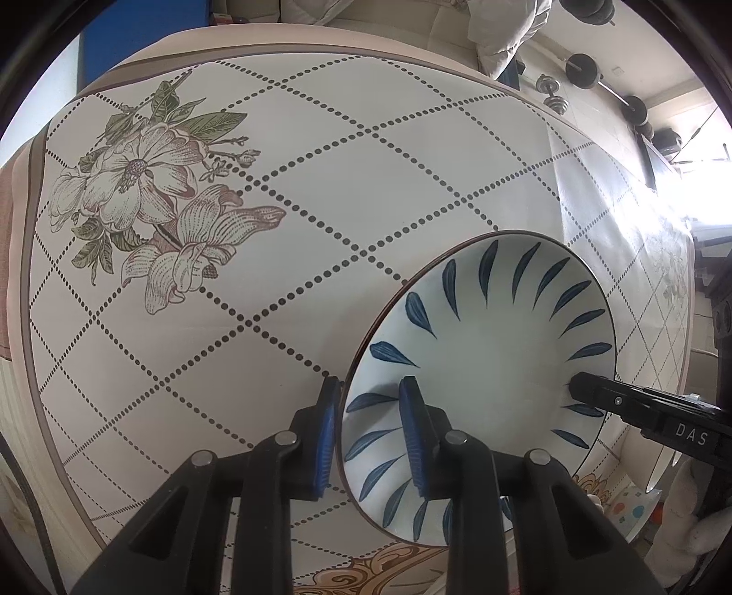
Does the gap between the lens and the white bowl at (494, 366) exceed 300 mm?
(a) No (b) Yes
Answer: (a) No
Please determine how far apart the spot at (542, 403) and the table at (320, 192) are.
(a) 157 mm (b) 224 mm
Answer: (a) 157 mm
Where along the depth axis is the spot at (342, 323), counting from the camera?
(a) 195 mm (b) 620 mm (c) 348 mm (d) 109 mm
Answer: (d) 109 mm
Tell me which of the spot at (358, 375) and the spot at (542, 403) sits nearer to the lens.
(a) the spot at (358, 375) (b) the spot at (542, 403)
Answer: (a) the spot at (358, 375)
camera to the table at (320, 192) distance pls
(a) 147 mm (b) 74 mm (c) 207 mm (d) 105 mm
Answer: (d) 105 mm
